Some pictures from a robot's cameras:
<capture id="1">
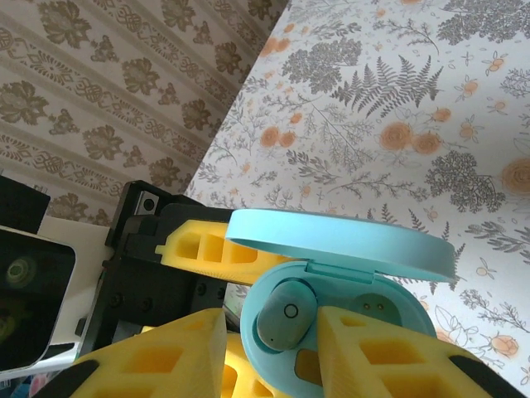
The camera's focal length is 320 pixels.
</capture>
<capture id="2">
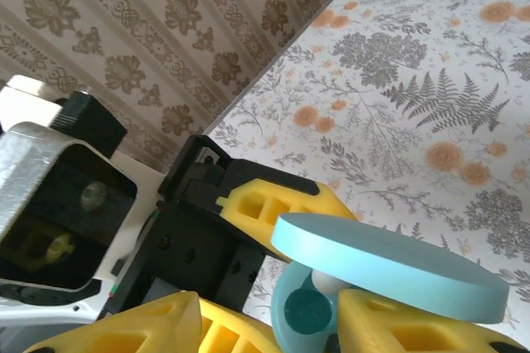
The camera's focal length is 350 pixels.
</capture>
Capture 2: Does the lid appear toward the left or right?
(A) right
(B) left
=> A
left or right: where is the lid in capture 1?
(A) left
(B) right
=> B
